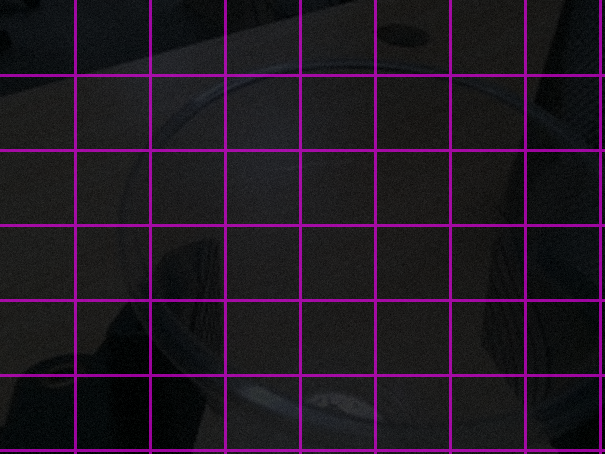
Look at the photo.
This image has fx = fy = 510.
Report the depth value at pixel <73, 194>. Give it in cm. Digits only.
28.7
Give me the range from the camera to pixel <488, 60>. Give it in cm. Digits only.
43.8
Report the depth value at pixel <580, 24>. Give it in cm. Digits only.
19.9
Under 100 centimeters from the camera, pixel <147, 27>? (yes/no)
No
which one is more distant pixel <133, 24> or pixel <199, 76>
pixel <133, 24>
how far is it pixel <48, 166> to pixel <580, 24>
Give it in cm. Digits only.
28.2
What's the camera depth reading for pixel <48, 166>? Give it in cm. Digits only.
30.5
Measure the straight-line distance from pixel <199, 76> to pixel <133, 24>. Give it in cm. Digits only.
171.8
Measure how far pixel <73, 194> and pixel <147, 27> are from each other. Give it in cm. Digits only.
179.7
